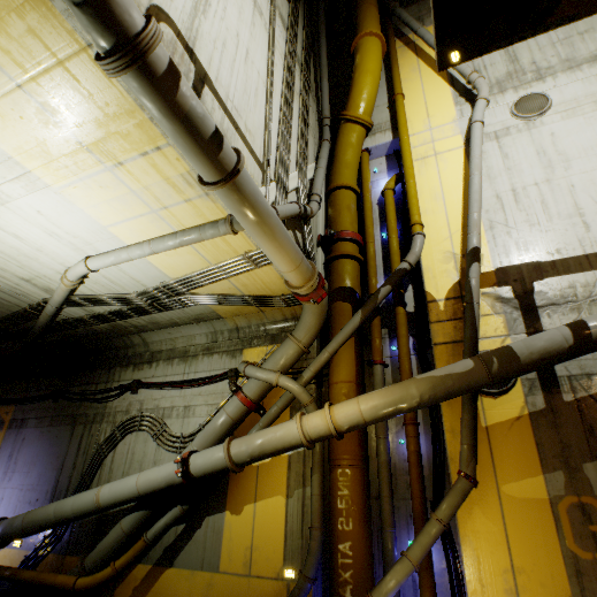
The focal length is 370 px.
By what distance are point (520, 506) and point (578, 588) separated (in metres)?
1.08

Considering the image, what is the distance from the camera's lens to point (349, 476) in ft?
20.6

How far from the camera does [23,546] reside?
862 centimetres

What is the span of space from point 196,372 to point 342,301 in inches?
159

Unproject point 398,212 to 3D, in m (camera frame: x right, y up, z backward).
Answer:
(2.54, 2.16, -9.49)

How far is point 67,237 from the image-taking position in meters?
6.47

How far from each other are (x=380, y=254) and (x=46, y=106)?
22.6 ft

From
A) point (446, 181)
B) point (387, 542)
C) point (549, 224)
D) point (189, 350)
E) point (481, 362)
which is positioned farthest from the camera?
point (189, 350)

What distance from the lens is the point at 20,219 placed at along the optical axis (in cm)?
610

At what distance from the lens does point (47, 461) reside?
962 cm

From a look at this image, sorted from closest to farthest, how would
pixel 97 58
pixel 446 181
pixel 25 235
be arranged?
pixel 97 58
pixel 25 235
pixel 446 181

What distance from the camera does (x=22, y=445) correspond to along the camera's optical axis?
1030 cm

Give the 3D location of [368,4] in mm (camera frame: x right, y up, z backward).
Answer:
(2011, 8381, -11069)

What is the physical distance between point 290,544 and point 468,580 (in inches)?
115

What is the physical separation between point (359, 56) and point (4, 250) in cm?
949

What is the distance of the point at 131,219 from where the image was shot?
5999 millimetres

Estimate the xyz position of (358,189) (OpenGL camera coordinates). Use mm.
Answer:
(1562, 2820, -9788)

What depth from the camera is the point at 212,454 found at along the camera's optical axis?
6.45 metres

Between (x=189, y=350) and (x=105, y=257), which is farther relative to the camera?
(x=189, y=350)

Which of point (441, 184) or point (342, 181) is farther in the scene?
point (342, 181)

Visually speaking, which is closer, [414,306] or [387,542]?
[387,542]

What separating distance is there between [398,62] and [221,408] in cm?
1127

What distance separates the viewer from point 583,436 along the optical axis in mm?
5467
